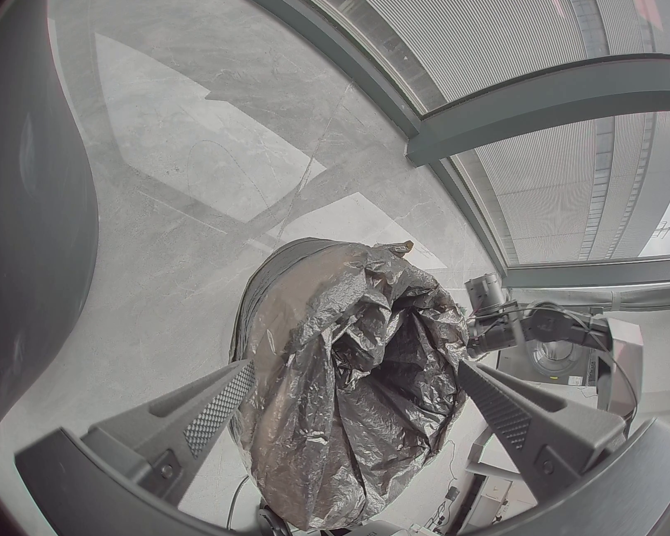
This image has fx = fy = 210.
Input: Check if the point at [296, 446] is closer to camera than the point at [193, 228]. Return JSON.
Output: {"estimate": true}
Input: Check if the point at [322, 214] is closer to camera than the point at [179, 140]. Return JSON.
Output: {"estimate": false}
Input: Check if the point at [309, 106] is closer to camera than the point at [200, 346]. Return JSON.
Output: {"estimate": false}
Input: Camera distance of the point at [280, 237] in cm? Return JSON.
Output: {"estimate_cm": 34.3}
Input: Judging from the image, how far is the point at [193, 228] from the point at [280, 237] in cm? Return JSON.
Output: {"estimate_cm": 13.3}
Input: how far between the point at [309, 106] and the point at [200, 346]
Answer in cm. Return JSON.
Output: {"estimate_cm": 47.1}
